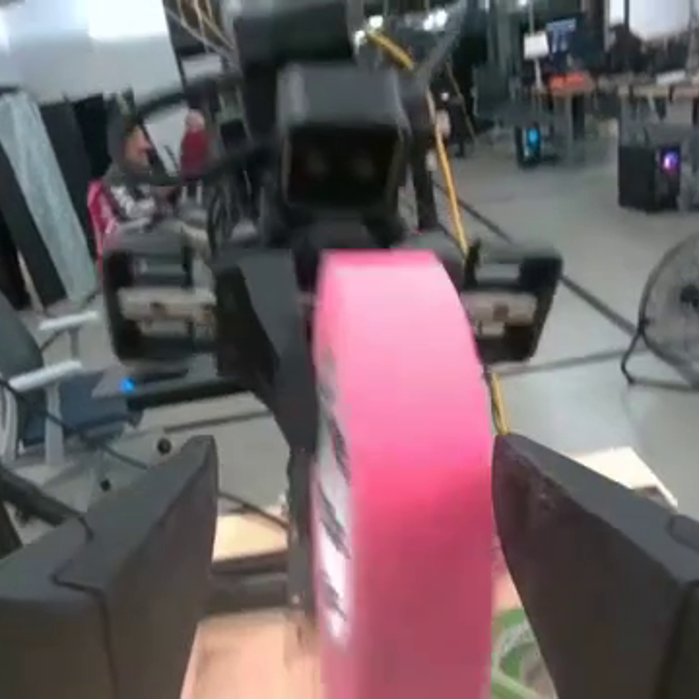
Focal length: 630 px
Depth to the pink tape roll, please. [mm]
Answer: 113
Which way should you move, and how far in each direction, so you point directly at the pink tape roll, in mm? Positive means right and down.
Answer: [8, 5]
